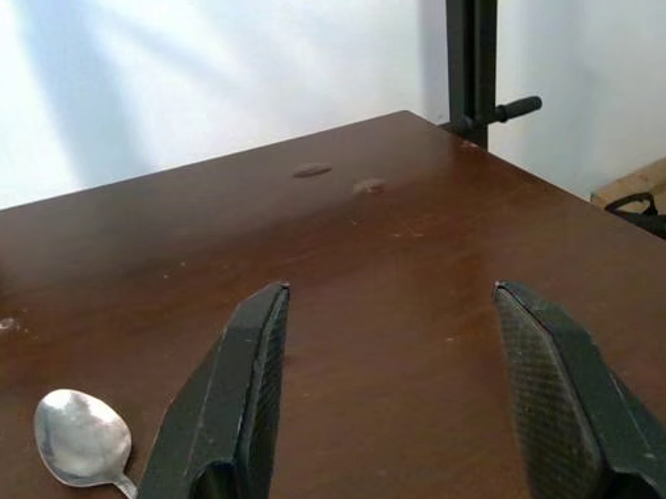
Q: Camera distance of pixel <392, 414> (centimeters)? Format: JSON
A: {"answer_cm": 28.4}
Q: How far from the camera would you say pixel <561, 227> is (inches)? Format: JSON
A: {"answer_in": 17.0}
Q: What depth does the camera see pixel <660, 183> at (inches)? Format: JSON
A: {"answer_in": 48.5}
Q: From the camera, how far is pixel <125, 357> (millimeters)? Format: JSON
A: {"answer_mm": 349}
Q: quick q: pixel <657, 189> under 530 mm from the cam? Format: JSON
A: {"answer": false}
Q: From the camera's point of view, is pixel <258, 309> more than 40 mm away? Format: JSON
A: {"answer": true}
